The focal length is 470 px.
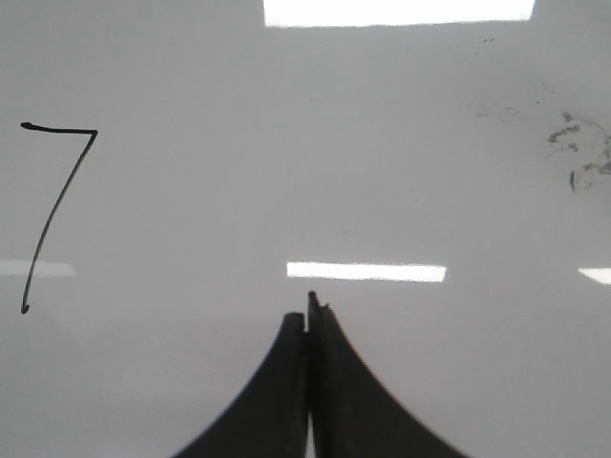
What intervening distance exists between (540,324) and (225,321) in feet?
0.71

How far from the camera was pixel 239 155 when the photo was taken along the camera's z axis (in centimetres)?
34.7

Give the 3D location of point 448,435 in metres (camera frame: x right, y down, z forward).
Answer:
(0.097, 0.145, 0.316)

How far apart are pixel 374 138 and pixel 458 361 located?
0.543 feet

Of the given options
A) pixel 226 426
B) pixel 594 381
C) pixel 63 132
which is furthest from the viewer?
pixel 63 132

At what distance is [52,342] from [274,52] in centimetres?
26.4

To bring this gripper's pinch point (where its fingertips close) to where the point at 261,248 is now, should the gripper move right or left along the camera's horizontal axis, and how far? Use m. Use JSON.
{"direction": "left", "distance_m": 0.033}

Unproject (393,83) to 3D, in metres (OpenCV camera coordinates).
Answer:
(0.067, -0.100, 0.349)

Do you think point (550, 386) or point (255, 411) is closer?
point (255, 411)

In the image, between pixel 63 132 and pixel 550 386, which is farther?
pixel 63 132

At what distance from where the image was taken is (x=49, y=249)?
0.34 meters

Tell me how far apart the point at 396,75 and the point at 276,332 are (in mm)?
206

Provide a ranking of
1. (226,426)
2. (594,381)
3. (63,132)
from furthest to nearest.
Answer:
(63,132)
(594,381)
(226,426)

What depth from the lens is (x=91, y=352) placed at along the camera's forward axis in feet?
1.09

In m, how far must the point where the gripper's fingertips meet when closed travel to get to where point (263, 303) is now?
0.22

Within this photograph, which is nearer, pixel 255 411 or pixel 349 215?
pixel 255 411

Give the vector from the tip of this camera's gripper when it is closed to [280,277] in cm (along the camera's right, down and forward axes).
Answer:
(-1.9, 1.0, 21.7)

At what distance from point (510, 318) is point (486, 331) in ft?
0.06

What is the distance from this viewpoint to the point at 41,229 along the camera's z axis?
1.136 feet

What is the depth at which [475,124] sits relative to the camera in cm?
34.2

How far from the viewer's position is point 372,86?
34.9 cm

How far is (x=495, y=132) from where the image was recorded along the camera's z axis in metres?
0.34

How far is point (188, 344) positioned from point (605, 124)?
334 mm

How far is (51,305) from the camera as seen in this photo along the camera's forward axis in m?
0.34

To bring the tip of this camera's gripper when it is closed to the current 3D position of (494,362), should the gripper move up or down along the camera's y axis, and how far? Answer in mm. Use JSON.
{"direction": "down", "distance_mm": 66}

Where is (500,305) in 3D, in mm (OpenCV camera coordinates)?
(136, 60, 325)

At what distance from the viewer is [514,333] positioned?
1.058ft
